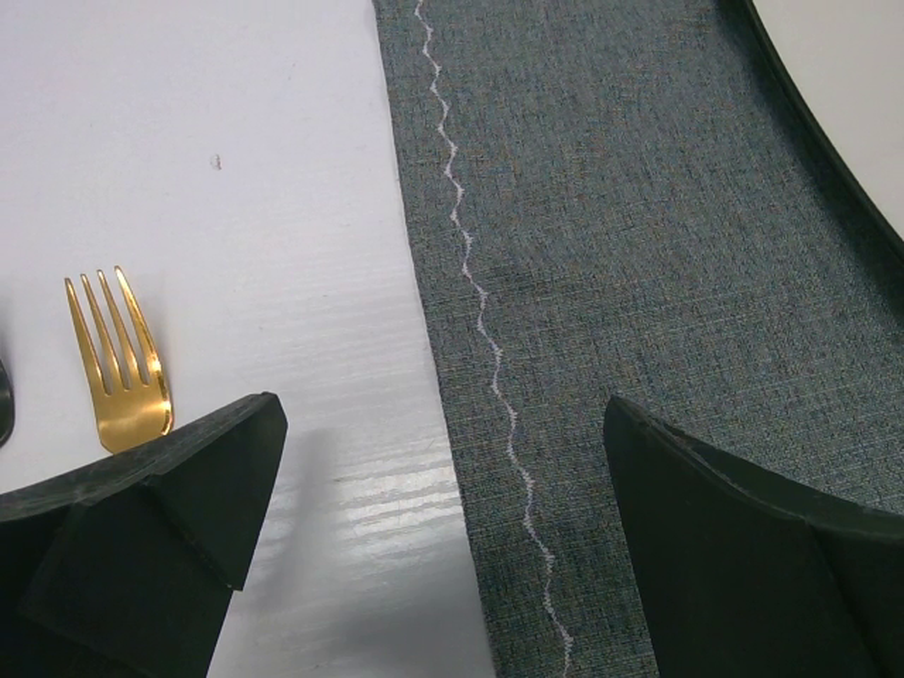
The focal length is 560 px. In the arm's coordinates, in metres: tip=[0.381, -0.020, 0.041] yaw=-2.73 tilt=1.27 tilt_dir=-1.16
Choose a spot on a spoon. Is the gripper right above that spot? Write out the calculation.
Spoon: at (7, 413)
Spot straight below the gripper: (442, 429)
Gap right in the image: about -0.140 m
Gap up in the image: about 0.002 m
Image right, in the arm's axes = (cos(yaw), sin(yaw)) = (cos(-2.73), sin(-2.73)) = (-0.916, -0.400)
Image up, in the arm's axes = (-sin(yaw), cos(yaw)) = (0.400, -0.916)
Move = gap right * image right + gap up * image up = -0.140 * (-0.916, -0.400) + 0.002 * (0.400, -0.916) = (0.129, 0.054) m
Goal = tip + move = (0.381, -0.020) + (0.129, 0.054) = (0.510, 0.034) m
Length of the move = sqrt(0.129^2 + 0.054^2) = 0.140 m
Lined up (within 0.02 m)? 0.140 >= 0.02, so no
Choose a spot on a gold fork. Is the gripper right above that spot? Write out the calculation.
Gold fork: at (133, 406)
Spot straight below the gripper: (442, 429)
Gap right in the image: about -0.098 m
Gap up in the image: about 0.005 m
Image right, in the arm's axes = (cos(yaw), sin(yaw)) = (cos(-2.73), sin(-2.73)) = (-0.916, -0.400)
Image up, in the arm's axes = (-sin(yaw), cos(yaw)) = (0.400, -0.916)
Move = gap right * image right + gap up * image up = -0.098 * (-0.916, -0.400) + 0.005 * (0.400, -0.916) = (0.092, 0.035) m
Goal = tip + move = (0.381, -0.020) + (0.092, 0.035) = (0.473, 0.015) m
Length of the move = sqrt(0.092^2 + 0.035^2) = 0.098 m
Lined up (within 0.02 m)? 0.098 >= 0.02, so no
